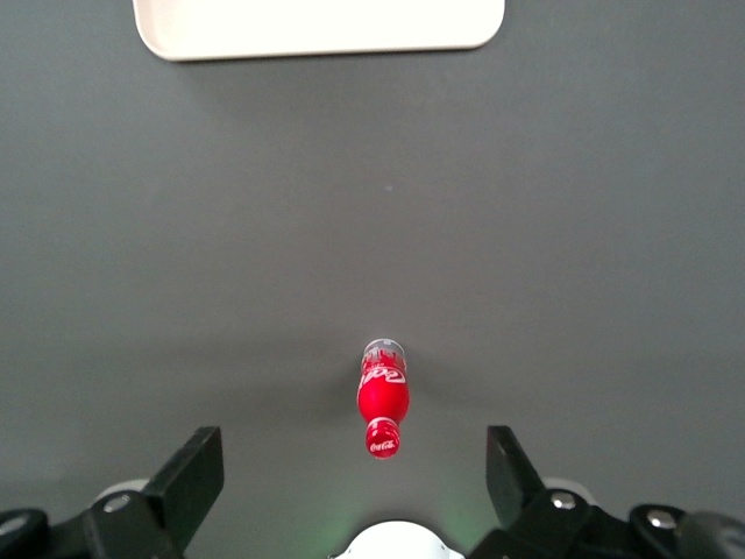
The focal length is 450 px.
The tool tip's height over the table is 0.381 m.
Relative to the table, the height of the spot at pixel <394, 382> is 0.110 m.
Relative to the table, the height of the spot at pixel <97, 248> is 0.000 m.
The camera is 0.519 m above the table.
